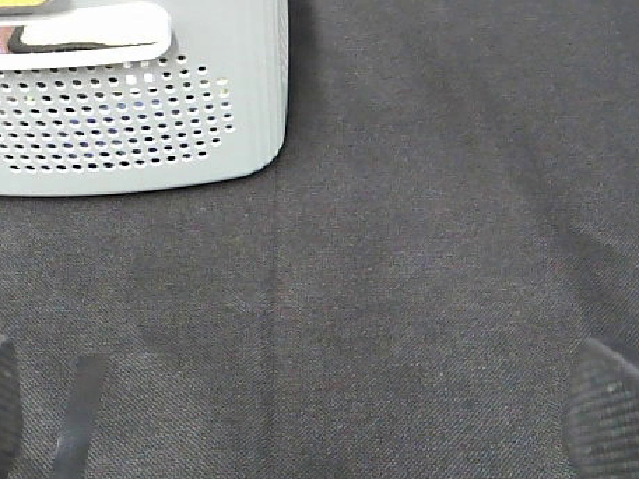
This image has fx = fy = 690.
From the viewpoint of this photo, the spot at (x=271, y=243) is 44.0 centimeters away.
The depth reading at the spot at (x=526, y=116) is 50.1 centimeters.
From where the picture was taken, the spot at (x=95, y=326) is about 41.0 centimeters away.
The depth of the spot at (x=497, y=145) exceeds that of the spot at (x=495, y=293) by 7.2 centimeters.
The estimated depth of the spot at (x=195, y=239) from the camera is 44.5 centimeters.
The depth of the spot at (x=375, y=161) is 48.0 centimeters.
